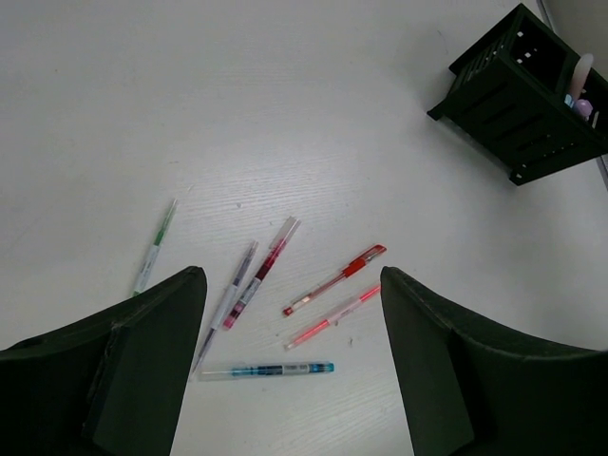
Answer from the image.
1. so is the organizer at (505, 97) left of the tool tip or what
(Y/N)
N
2. Give the lateral move that would center the gripper on the green pen. (Unit: millimeters)
left: 147
3. How far must the jaws travel forward to reach the level of the organizer? (Unit: millimeters) Digits only.
333
